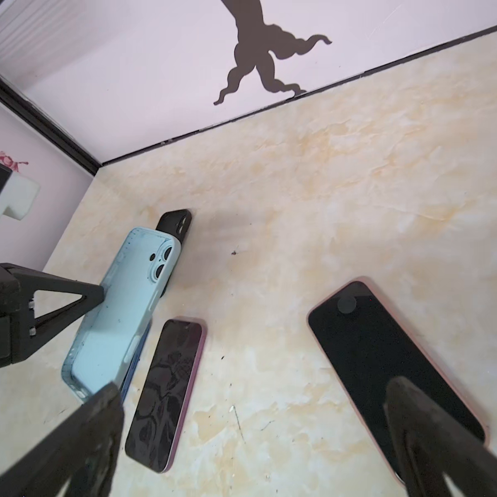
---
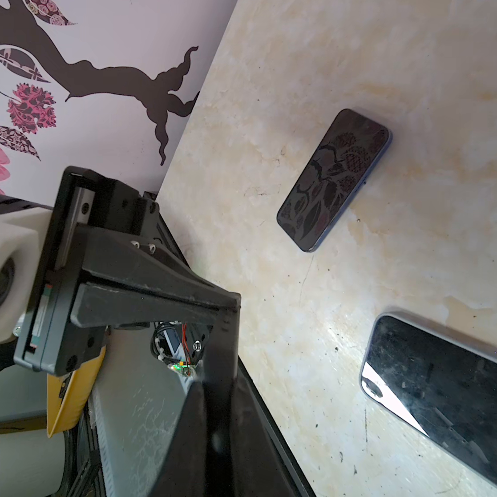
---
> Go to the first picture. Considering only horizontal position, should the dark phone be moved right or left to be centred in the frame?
right
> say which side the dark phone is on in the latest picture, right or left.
right
